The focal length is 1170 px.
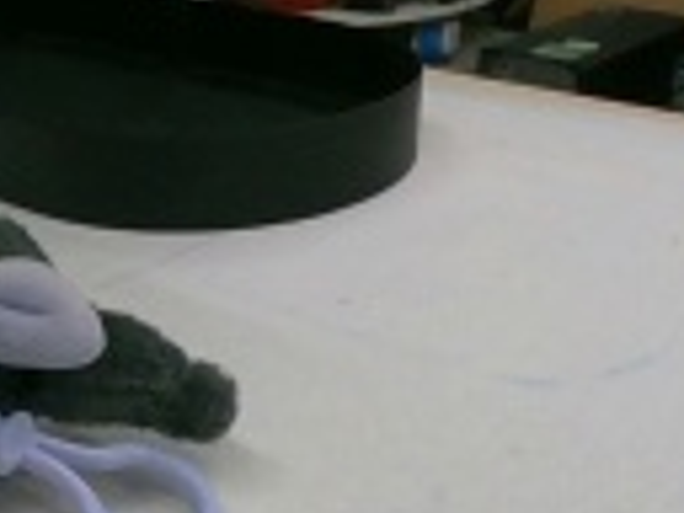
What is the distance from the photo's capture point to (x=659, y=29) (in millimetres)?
1822

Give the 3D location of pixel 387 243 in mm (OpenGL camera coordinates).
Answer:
(13, 4, -337)

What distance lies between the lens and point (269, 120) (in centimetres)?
43.7

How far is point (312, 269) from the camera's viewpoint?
319 mm

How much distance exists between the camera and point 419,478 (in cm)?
23.0

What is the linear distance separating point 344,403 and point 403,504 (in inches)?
1.50

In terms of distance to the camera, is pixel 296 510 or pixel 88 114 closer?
pixel 296 510

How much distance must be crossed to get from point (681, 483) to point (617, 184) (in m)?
0.166

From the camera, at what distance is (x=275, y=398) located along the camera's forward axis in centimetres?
25.8

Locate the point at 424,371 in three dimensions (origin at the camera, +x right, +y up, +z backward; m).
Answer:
(0.018, -0.026, -0.268)

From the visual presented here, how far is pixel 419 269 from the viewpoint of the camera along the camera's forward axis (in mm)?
319

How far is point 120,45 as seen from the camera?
0.518 meters

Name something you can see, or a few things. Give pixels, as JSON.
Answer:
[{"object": "lilac clip ring", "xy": [114, 499]}, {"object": "black oval tray", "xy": [77, 130]}]

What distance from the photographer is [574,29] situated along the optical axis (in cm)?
181.7

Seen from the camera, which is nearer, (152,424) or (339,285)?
(152,424)

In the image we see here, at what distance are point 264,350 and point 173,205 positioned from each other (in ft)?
0.259

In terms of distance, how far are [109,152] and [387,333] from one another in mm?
106
